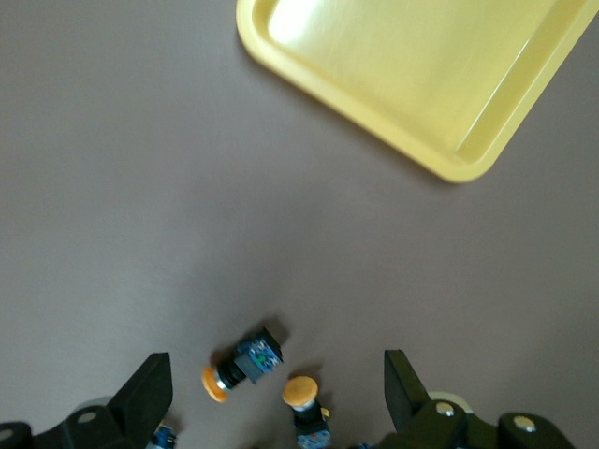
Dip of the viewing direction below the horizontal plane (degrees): 74 degrees
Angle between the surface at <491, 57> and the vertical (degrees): 90 degrees
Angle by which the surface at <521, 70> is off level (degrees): 71 degrees
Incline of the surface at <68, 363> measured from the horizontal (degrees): 0 degrees
